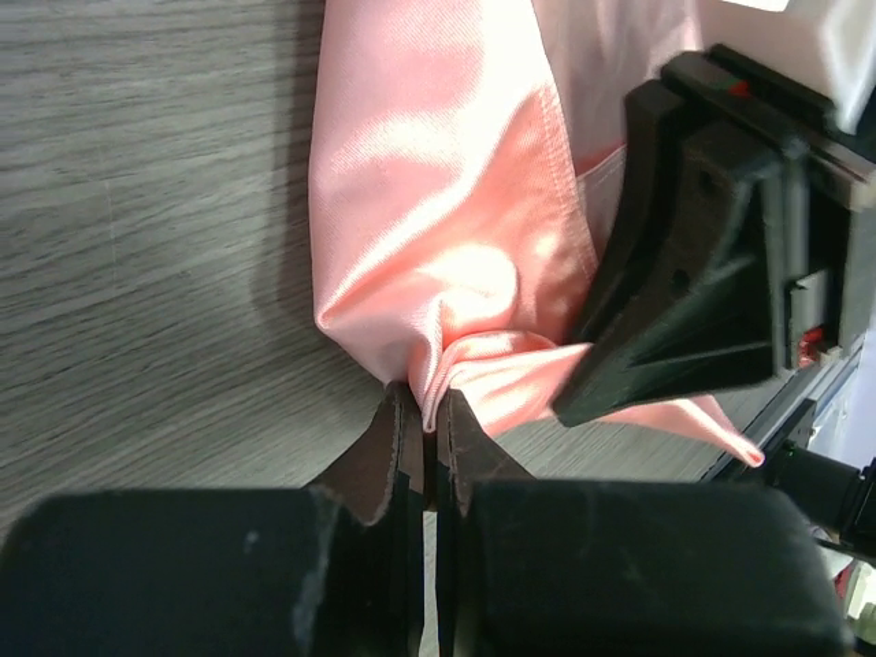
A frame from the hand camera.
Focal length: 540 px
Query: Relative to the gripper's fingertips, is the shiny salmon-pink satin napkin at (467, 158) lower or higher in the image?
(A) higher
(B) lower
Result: A
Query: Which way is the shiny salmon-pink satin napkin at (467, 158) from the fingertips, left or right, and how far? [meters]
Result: Right by 0.011 m.
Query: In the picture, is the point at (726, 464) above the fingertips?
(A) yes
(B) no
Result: B
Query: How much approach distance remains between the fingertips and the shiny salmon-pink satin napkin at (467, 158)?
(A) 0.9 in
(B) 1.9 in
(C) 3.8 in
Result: B
